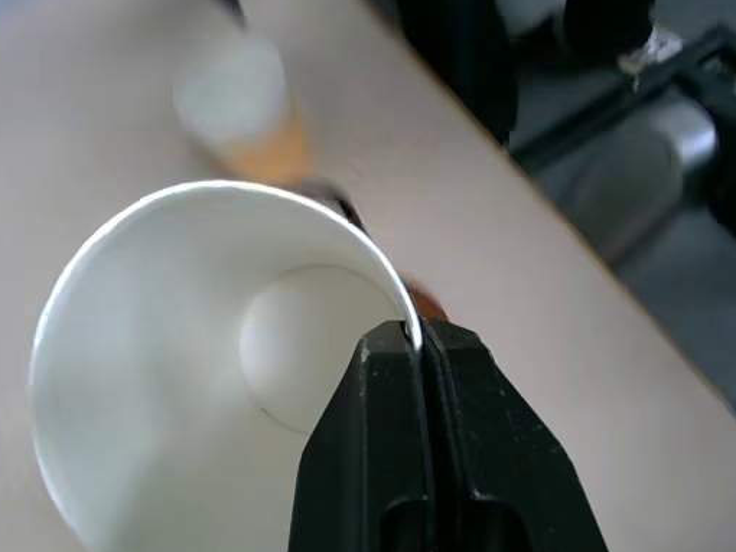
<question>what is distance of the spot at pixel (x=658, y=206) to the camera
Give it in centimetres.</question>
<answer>48.9 centimetres</answer>
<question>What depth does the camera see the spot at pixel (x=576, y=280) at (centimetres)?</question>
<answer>32.6 centimetres</answer>
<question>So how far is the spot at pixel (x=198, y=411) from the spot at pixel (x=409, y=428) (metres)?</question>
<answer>0.094 metres</answer>
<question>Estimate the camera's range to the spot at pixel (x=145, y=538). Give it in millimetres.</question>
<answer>101 millimetres</answer>
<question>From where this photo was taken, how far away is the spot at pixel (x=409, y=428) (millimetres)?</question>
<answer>65 millimetres</answer>
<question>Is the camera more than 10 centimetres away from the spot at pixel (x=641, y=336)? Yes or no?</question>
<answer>Yes</answer>
